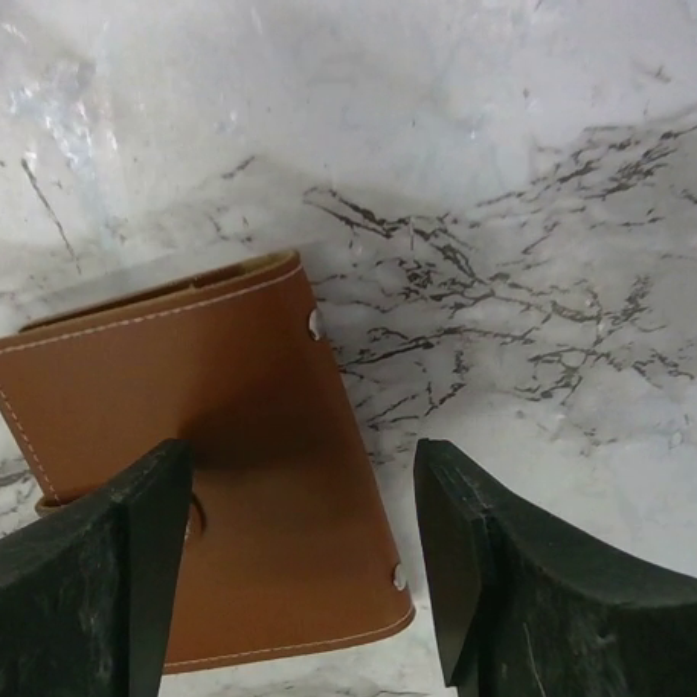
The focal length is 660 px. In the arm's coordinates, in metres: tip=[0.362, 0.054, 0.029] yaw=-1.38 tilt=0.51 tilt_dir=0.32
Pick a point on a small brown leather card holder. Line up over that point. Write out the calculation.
Small brown leather card holder: at (192, 359)
Spot straight below the gripper: (305, 446)
Offset right in the image: about -0.023 m
Offset up in the image: about 0.022 m
Image right, in the arm's axes = (cos(yaw), sin(yaw)) = (cos(-1.38), sin(-1.38)) = (0.190, -0.982)
Image up, in the arm's axes = (-sin(yaw), cos(yaw)) = (0.982, 0.190)
Move = offset right * image right + offset up * image up = -0.023 * (0.190, -0.982) + 0.022 * (0.982, 0.190) = (0.017, 0.027) m
Target = tip + move = (0.362, 0.054) + (0.017, 0.027) = (0.379, 0.081) m
Length of the move = sqrt(0.017^2 + 0.027^2) = 0.032 m
Lined up already (within 0.02 m)? 0.032 >= 0.02, so no
